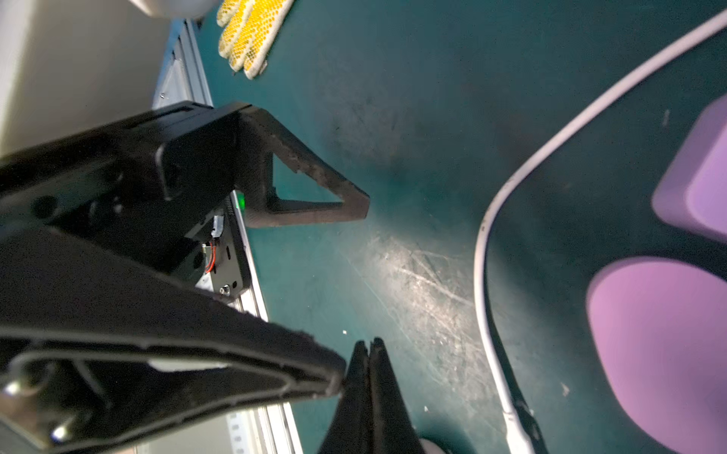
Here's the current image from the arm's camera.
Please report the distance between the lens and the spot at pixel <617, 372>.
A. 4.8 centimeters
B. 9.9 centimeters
B
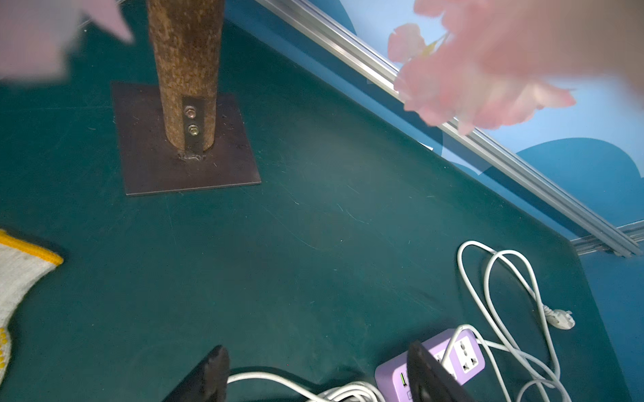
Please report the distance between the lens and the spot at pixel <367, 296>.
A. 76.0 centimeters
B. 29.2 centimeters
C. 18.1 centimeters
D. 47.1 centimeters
B
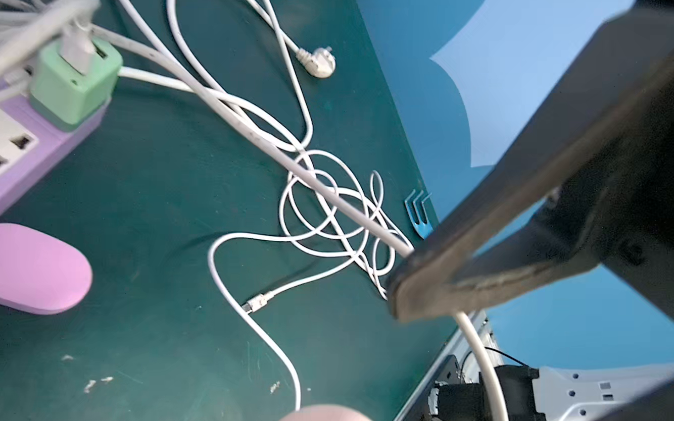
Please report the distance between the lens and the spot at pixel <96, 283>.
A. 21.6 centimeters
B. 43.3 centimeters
A
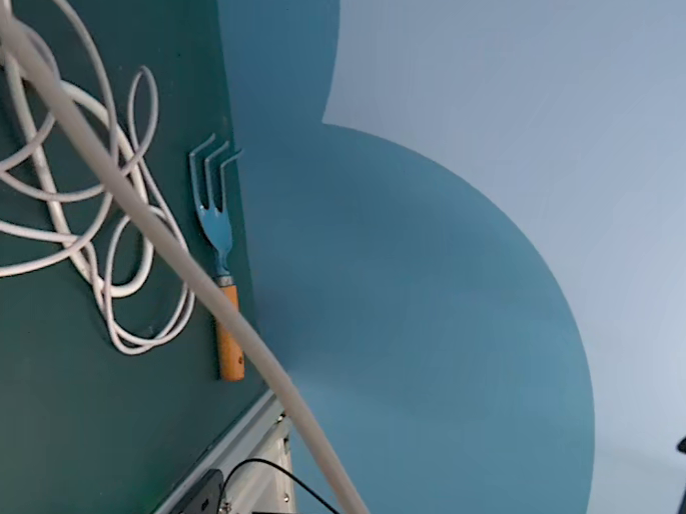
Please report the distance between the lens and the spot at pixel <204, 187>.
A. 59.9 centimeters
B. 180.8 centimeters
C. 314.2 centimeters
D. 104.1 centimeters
A
